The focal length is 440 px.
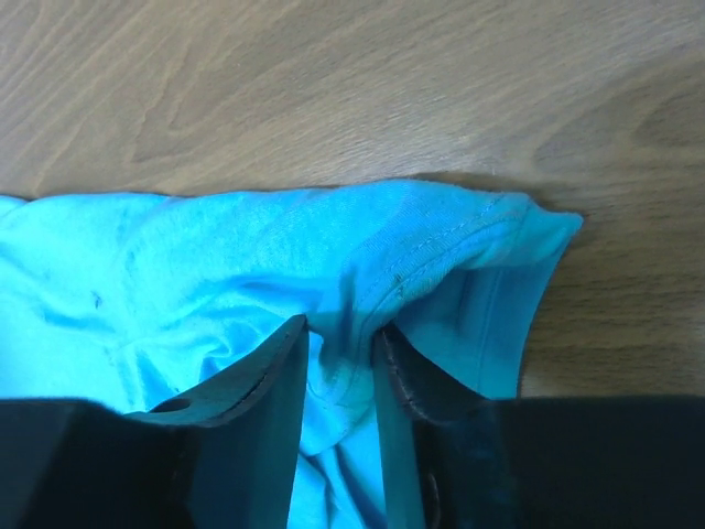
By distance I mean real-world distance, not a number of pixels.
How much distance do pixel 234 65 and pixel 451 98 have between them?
98 millimetres

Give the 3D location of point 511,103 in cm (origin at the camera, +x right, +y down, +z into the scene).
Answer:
(4.6, -4.8, 12.6)

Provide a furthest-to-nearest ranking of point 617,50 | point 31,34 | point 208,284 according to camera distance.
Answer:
point 31,34 > point 208,284 > point 617,50

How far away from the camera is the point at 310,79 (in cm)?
16.2

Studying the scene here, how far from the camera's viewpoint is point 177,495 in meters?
0.049

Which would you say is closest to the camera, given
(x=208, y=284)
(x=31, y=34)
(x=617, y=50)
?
(x=617, y=50)

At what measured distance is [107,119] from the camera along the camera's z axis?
24.2 cm

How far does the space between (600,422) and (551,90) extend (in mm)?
112

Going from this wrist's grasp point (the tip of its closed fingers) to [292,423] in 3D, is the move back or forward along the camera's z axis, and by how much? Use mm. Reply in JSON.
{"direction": "back", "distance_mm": 43}

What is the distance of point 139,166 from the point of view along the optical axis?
0.235m

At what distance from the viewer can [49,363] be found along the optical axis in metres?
0.337

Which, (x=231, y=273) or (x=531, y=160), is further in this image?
(x=231, y=273)

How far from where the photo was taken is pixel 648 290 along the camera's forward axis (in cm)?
11.8

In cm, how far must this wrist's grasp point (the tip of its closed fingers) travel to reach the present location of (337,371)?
1.8

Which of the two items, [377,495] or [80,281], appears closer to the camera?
[377,495]

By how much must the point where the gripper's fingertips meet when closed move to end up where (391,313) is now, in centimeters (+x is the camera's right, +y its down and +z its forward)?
(1.6, -0.5, -1.5)

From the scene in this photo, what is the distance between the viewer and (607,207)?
0.390 feet

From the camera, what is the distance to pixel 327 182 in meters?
0.169

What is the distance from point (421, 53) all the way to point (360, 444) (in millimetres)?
149

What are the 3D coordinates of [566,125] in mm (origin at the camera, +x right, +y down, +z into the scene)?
(59, -39, 119)

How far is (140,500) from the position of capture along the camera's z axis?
4.1 cm

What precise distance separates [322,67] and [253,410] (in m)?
0.130

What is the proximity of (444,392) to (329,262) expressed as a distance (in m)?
0.083

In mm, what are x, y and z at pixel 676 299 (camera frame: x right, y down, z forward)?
(86, 8, 115)

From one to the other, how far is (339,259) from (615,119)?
90mm

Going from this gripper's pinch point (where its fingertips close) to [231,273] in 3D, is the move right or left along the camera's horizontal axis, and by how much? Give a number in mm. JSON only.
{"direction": "left", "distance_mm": 47}
